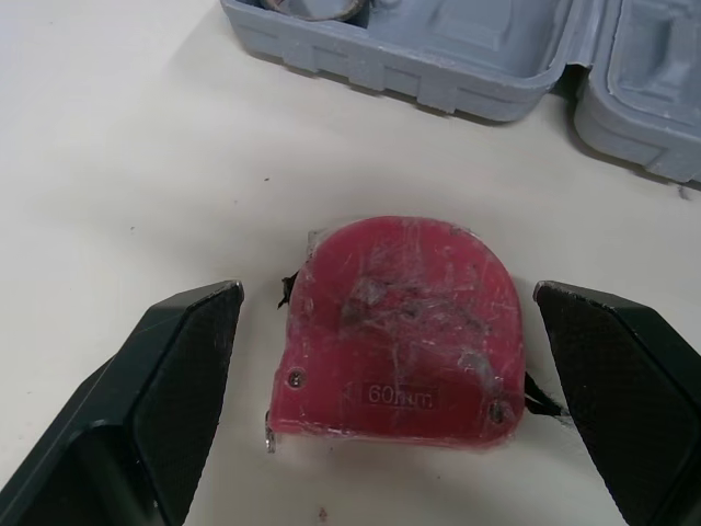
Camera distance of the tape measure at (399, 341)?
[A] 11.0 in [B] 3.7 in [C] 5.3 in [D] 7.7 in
[B] 3.7 in
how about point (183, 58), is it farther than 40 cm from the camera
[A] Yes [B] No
[B] No
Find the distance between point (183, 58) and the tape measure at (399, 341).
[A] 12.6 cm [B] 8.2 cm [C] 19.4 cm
[A] 12.6 cm
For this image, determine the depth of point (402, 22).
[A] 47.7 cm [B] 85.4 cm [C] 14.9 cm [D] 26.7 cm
[C] 14.9 cm
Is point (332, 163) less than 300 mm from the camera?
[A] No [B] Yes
[B] Yes
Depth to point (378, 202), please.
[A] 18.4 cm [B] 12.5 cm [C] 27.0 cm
[B] 12.5 cm
